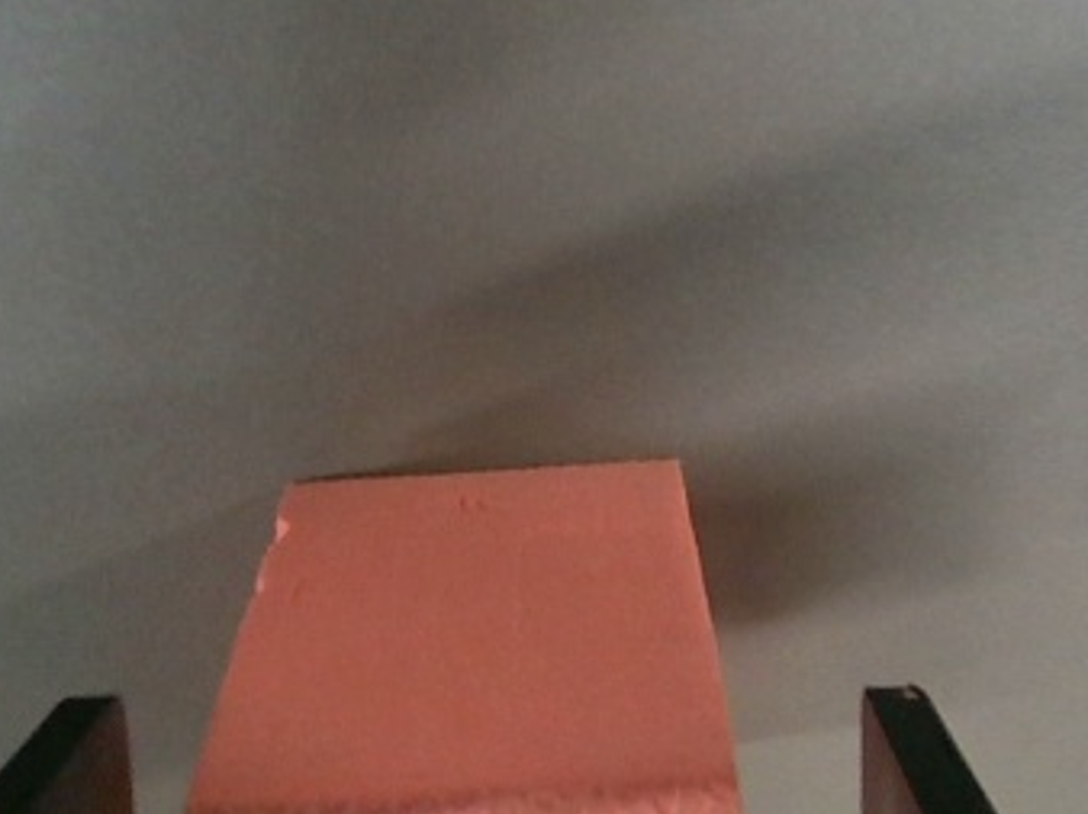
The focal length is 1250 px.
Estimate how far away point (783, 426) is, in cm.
18.4
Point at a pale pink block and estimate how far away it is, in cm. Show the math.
Position in the image: (461, 812)
Edges: (206, 749), (727, 740)
Apparent span = √((727 - 206)² + (749 - 740)²) = 521 px
Actual span ≈ 5.7 cm
Depth = focal length × actual span / apparent span = 1250 × 5.7 / 521 = 13.7 cm
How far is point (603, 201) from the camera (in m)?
0.17
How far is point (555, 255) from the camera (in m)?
0.17
